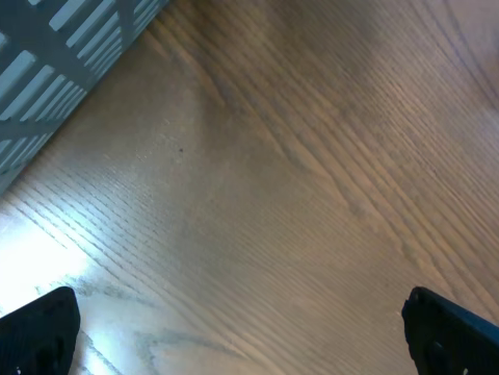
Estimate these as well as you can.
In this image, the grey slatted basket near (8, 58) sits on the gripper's left.
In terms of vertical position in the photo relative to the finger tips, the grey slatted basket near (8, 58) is further up.
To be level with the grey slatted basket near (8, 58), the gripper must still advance 4.8 cm.
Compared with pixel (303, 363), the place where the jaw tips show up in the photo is higher.
